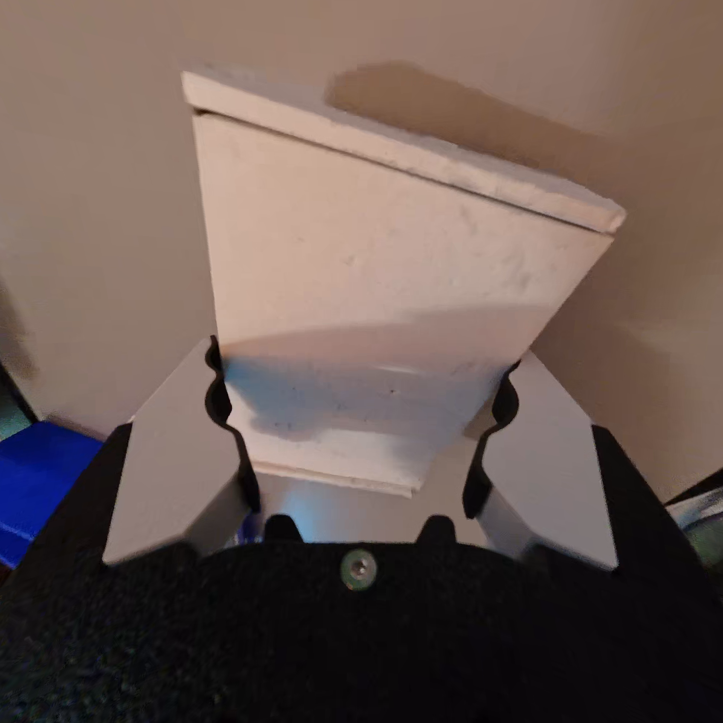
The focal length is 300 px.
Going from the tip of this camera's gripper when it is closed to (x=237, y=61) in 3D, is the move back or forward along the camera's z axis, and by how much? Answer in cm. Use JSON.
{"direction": "back", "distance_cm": 2.5}

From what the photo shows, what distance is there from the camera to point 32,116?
0.162 metres

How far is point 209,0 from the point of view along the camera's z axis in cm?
11.9

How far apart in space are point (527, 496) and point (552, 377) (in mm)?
51

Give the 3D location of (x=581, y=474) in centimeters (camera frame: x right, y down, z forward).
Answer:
(5.1, 2.6, 7.0)

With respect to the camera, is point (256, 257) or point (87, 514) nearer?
point (87, 514)

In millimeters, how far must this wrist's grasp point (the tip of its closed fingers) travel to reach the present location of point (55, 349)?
307

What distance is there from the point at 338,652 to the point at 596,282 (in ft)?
0.542

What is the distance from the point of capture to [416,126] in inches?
4.89

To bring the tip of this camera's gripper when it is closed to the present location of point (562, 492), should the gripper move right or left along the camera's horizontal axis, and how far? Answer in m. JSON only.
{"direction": "right", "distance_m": 0.044}

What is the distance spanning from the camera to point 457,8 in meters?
0.104

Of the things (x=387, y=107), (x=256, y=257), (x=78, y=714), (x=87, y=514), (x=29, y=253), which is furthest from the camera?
(x=29, y=253)

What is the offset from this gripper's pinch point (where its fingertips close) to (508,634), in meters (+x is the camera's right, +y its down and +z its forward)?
(0.021, 0.053, -0.109)

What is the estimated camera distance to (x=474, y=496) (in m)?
0.073

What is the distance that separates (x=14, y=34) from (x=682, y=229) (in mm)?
309

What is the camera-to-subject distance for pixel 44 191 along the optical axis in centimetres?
18.7

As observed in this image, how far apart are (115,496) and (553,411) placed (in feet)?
0.364

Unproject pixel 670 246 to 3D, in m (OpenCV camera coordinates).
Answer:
(0.126, -0.047, 0.124)

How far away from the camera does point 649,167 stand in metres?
0.113

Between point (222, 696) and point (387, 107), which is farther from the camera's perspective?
point (387, 107)

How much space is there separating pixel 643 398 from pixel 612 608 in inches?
6.28

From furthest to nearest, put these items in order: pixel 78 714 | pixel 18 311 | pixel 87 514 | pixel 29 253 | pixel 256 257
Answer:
pixel 18 311 → pixel 29 253 → pixel 256 257 → pixel 87 514 → pixel 78 714

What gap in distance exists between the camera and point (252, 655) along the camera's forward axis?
41 millimetres

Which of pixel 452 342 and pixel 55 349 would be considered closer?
pixel 452 342

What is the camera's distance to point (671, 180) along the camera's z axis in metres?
0.113

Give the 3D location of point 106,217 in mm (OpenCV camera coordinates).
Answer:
(-156, -88, 186)
